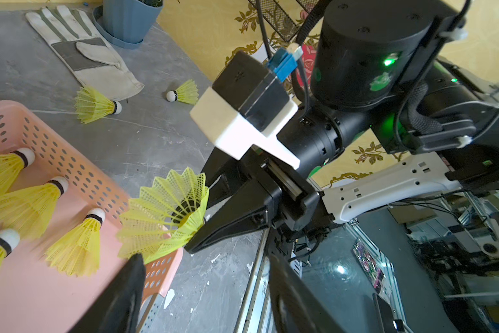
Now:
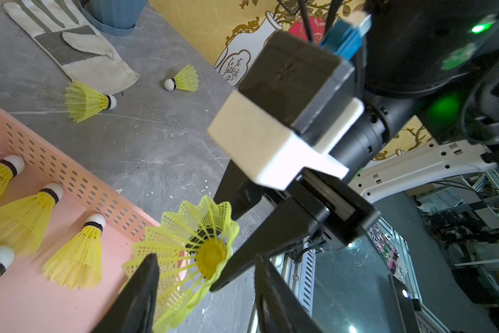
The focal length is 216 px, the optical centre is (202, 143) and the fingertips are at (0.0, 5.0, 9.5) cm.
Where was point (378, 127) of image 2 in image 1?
[331, 134]
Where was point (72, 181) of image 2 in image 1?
[78, 175]
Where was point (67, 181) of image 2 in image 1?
[74, 175]
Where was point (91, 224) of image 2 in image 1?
[92, 217]
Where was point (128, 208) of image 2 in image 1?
[128, 203]
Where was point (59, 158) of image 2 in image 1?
[70, 152]
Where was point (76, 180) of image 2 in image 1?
[82, 174]
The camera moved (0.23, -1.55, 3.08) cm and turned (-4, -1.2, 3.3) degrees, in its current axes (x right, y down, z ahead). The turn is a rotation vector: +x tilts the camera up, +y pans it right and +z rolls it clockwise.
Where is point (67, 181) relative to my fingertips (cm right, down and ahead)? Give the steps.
Match in image 1: (74, 175)
Lens distortion: small, but non-square pixels can throw off triangulation
Estimated depth ≈ 28.4 cm
Right of the camera ≈ -17.8 cm
Down from the camera ≈ 4.7 cm
From the fingertips = (right, down, depth) - fingertips = (-17.8, 4.7, 28.4) - (0.0, 5.0, 9.5) = (-17.8, -0.3, 18.9) cm
Is that point where the fingertips would close? no
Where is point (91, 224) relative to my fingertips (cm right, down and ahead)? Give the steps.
Match in image 1: (92, 217)
Lens distortion: small
Without the rotation = (92, 217) rotated by (4, 1.2, -3.3) degrees = (104, 206)
Shift in y = 206 - 224 = -18 px
Pixels from centre = 206 - 143 = 63 px
Depth = (focal length × move down - pixels from centre × move ahead) / shift = (216 × (-1.55) - 63 × 3.08) / (-18) = (-334.8 - 194.04) / (-18) = -528.84 / (-18) = 29.4 cm
Right of the camera ≈ -15.3 cm
Down from the camera ≈ 10.4 cm
From the fingertips = (right, down, depth) - fingertips = (-15.3, 10.4, 29.4) - (0.0, 5.0, 9.5) = (-15.3, 5.4, 19.9) cm
Is that point where the fingertips would close? no
